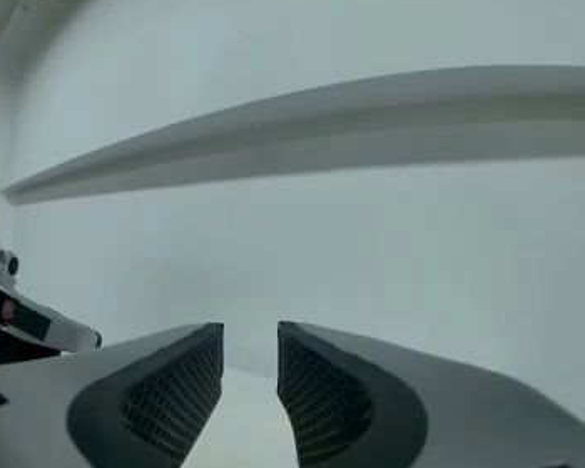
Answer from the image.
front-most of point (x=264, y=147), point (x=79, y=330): Point (x=79, y=330).
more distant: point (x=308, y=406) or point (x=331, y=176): Point (x=331, y=176).
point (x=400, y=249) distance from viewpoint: 61.3 cm.
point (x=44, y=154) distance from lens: 103.8 cm.
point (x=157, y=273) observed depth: 87.5 cm.
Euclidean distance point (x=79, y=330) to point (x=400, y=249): 62.8 cm.
